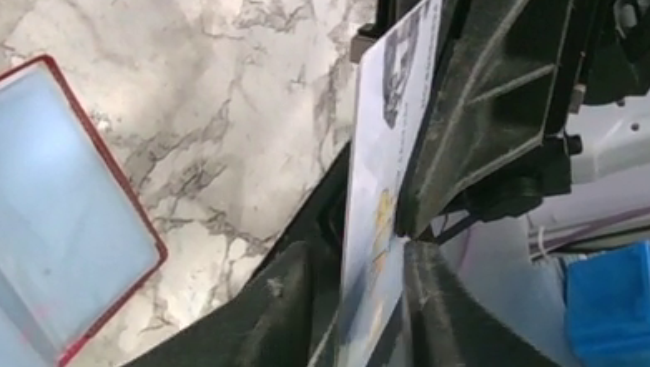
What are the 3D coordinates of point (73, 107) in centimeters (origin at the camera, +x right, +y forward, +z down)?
(-10.4, 31.0, -3.2)

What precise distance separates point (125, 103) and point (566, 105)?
0.690 feet

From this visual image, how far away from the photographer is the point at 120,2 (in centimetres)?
35.8

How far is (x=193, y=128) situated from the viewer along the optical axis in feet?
1.257

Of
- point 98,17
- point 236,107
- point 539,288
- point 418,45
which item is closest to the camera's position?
point 418,45

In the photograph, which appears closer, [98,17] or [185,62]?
[98,17]

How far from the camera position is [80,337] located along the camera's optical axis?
289mm

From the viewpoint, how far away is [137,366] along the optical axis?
0.285 feet

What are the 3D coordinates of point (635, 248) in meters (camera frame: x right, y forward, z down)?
(0.398, 0.891, 0.083)

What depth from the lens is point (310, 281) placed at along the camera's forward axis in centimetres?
12.7

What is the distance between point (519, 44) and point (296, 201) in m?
0.265

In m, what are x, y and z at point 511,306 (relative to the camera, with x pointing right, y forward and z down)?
(0.195, 0.739, 0.128)

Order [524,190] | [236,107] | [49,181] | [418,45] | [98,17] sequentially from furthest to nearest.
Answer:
[524,190] > [236,107] > [98,17] > [49,181] > [418,45]

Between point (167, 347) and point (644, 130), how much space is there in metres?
0.407

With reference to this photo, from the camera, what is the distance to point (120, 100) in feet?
1.128

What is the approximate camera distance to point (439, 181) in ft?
0.563

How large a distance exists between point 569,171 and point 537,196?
0.026 m

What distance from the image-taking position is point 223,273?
0.378 meters

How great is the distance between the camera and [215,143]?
395 mm

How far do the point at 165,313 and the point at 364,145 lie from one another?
23.5 cm

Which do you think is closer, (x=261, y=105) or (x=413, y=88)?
(x=413, y=88)

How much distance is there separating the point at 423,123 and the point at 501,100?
5.4cm

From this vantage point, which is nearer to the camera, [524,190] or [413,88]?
[413,88]
